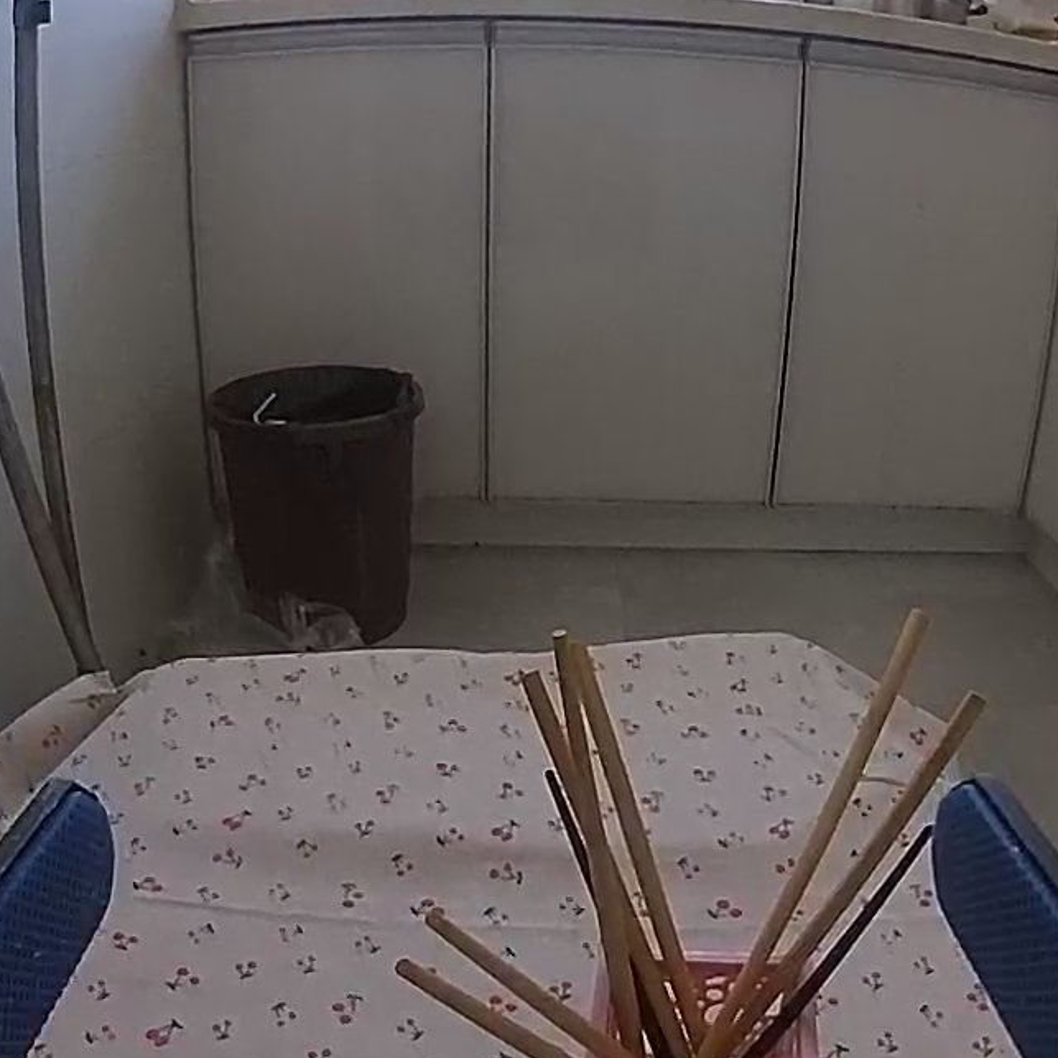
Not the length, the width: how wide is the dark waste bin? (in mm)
roughly 221 millimetres
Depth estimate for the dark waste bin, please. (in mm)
roughly 1081 millimetres
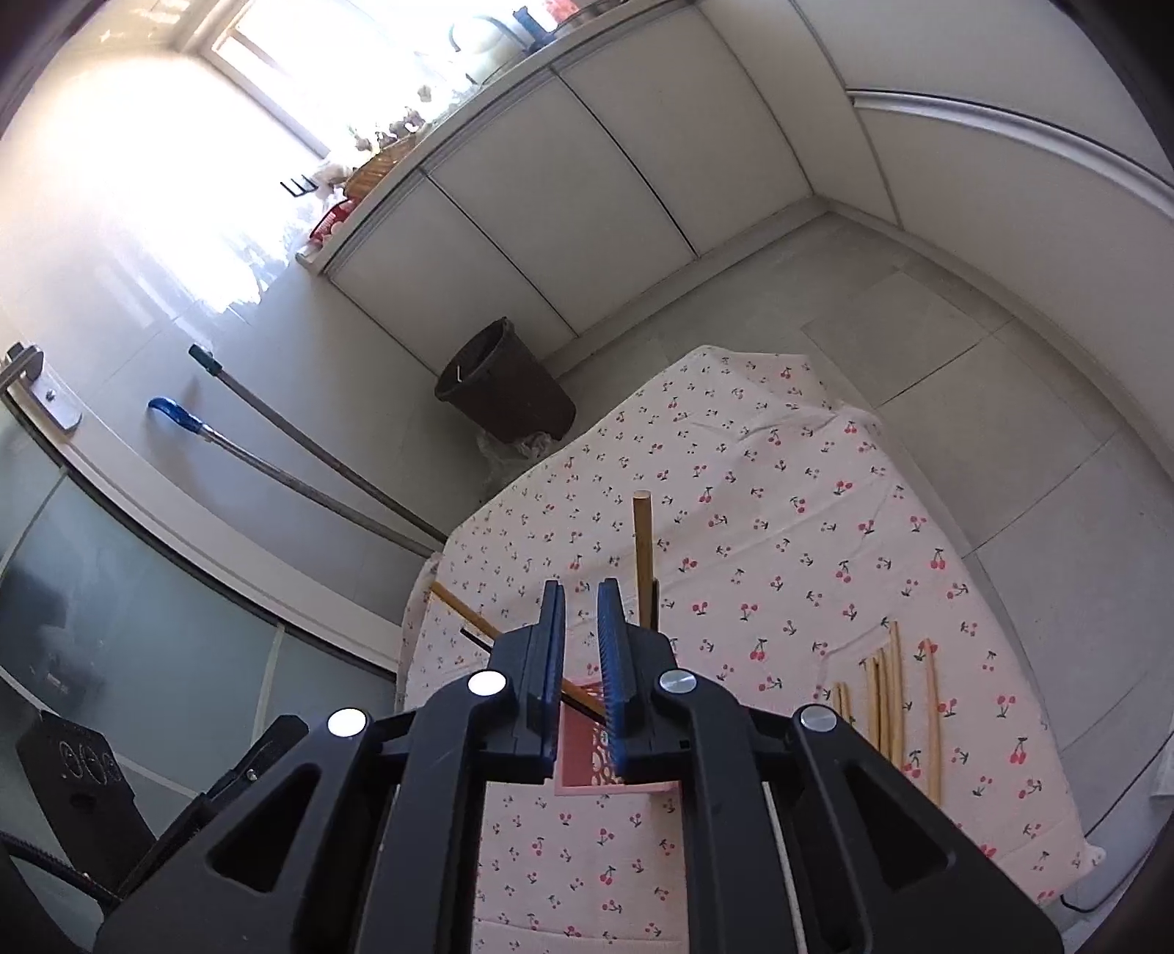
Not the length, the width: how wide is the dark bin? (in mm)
roughly 210 millimetres
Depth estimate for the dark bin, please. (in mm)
roughly 985 millimetres
